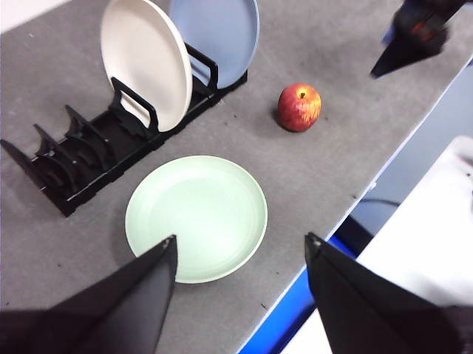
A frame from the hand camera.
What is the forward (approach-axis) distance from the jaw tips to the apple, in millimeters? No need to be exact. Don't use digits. Four hundred thirty-seven millimetres
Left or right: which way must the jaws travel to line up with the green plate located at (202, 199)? Left
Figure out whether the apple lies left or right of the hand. Right
